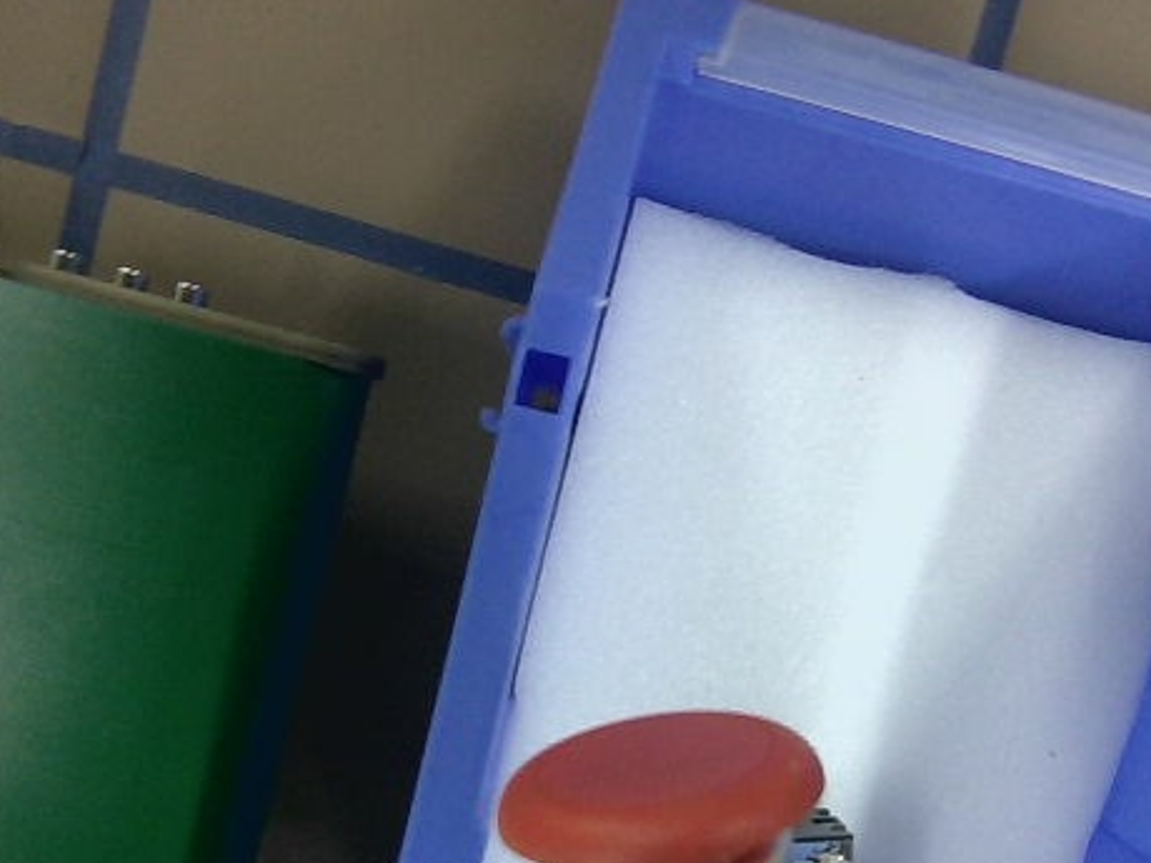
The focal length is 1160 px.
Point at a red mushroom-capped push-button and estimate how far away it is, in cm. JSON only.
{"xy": [664, 806], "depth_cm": 14.3}
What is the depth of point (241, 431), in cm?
26.6
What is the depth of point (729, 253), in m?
0.307
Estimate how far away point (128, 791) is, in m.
0.272
